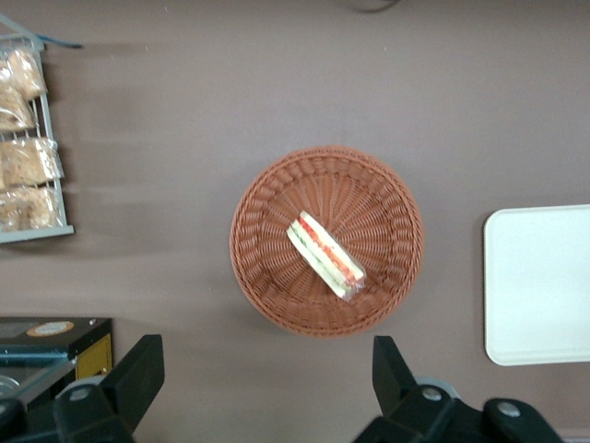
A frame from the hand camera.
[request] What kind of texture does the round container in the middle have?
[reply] It has a woven wicker texture.
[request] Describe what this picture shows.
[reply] A wrapped sandwich sits in a round woven basket on a grey surface, with a white tray to the right, a rack of wrapped food at the upper left, and black gripper parts along the bottom edge.
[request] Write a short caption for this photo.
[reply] Wrapped sandwich in a wicker basket
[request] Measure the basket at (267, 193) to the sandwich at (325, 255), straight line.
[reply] Approx. 5.5 inches
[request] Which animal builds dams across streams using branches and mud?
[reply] Beavers build dams from branches and mud.
